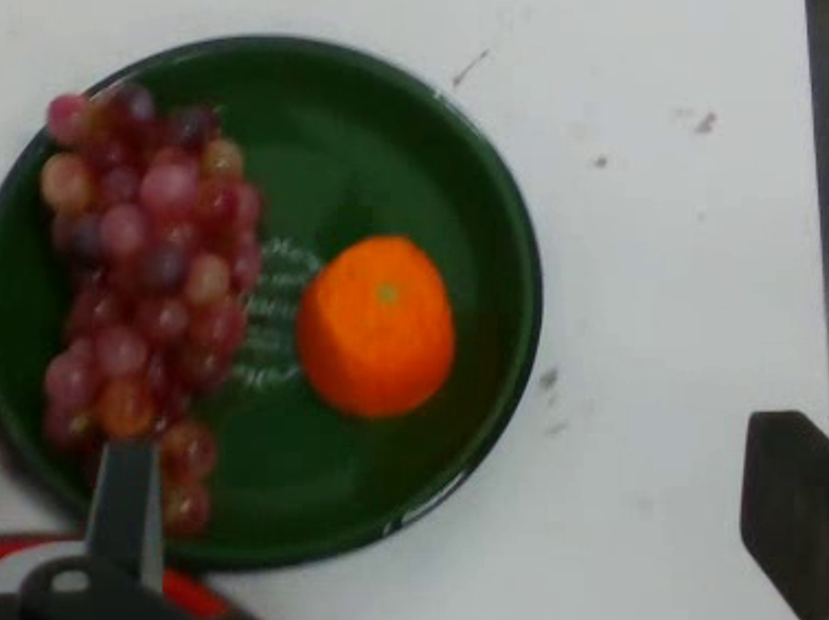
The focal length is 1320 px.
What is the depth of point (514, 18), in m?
0.57
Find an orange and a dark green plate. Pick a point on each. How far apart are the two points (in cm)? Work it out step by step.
Orange: at (376, 338), depth ~ 47.6 cm
Dark green plate: at (356, 152), depth ~ 53.6 cm
Difference in the image plane ~ 7.4 cm
Depth difference = 53.6 - 47.6 = 6.0 cm
Distance = sqrt(difference in the image plane**2 + depth difference**2) = sqrt(7.4**2 + 6.0**2) = 9.5 cm
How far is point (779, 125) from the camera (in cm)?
53.9
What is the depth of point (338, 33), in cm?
56.8
